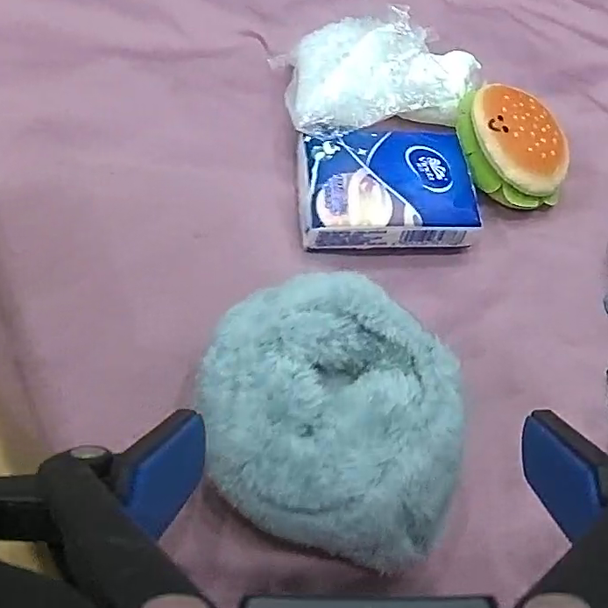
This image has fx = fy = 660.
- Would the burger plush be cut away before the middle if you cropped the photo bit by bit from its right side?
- yes
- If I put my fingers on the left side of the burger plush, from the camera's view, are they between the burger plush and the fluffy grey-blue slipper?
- yes
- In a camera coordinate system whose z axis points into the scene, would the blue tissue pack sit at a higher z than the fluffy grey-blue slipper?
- yes
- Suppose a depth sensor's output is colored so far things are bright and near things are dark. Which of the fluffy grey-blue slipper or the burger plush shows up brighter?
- the burger plush
